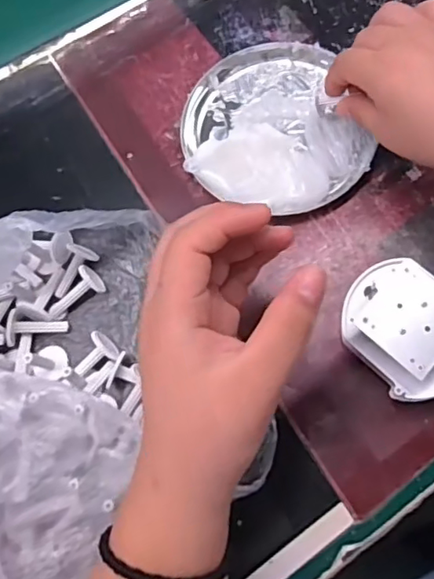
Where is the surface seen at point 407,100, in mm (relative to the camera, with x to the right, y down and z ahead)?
(102, -100, 274)

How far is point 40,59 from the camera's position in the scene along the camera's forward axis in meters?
0.411

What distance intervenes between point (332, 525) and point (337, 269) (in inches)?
5.15

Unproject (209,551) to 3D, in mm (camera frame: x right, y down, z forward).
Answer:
(-1, 99, 249)

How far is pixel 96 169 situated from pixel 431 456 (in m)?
0.266

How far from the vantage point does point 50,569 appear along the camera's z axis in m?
0.291

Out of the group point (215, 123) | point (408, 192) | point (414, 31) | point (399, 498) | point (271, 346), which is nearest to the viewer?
point (271, 346)

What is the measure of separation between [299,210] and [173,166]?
9.2cm

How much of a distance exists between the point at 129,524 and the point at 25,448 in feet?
0.292

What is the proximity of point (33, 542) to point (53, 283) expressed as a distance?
13.2cm

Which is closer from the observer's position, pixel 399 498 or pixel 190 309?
pixel 190 309

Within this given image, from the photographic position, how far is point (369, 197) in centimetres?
34.1

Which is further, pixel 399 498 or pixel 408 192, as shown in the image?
pixel 408 192

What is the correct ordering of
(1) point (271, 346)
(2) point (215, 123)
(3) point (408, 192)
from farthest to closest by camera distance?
(2) point (215, 123)
(3) point (408, 192)
(1) point (271, 346)

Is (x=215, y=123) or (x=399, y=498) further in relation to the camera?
(x=215, y=123)

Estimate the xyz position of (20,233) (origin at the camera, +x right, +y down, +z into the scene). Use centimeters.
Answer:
(-10.2, -3.3, 30.8)

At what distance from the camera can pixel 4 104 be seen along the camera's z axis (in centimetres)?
40.3

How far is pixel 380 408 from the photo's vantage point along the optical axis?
0.313 meters

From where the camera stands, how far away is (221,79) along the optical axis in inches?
14.85

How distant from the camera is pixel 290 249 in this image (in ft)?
1.117

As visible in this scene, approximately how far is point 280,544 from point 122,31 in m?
0.351

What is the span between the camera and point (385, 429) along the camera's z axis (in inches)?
12.22

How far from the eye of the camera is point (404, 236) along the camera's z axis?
0.330 meters
